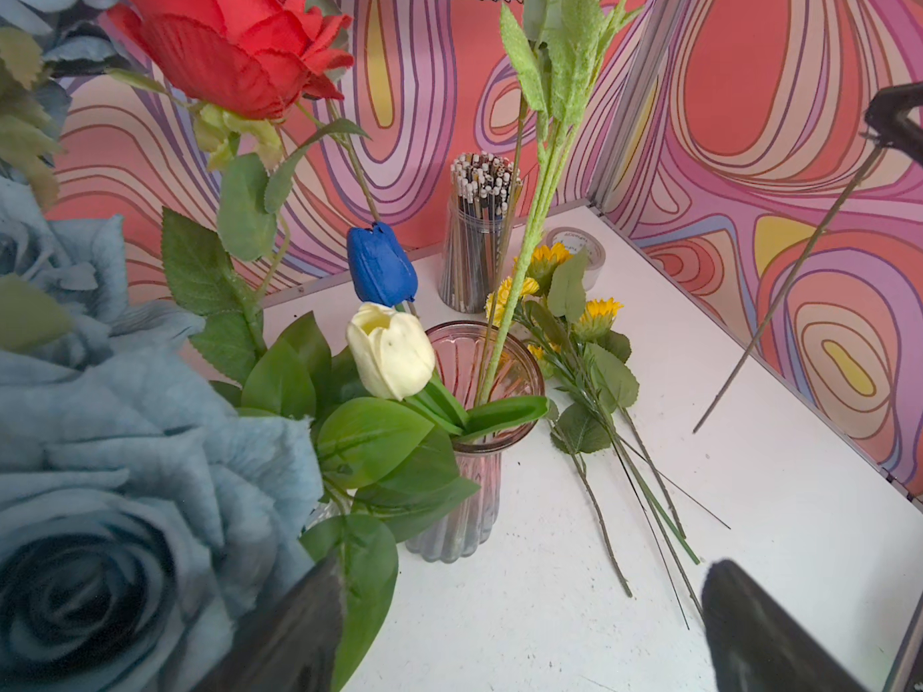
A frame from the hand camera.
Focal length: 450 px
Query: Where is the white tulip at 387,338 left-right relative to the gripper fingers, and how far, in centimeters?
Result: 5.4 to the left
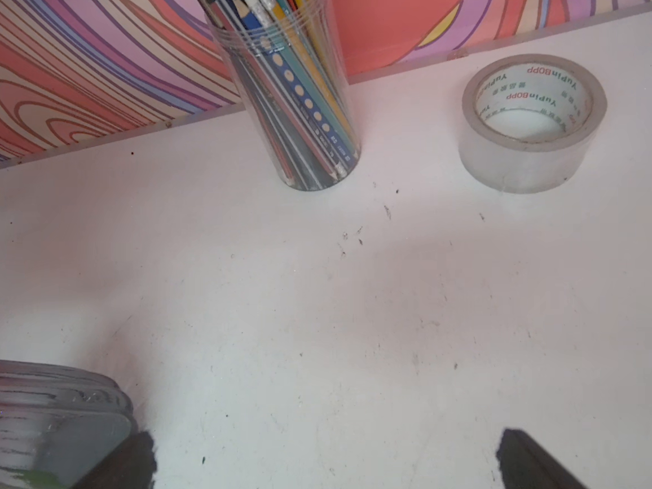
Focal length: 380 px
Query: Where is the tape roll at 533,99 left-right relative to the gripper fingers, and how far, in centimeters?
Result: 17.5 to the right
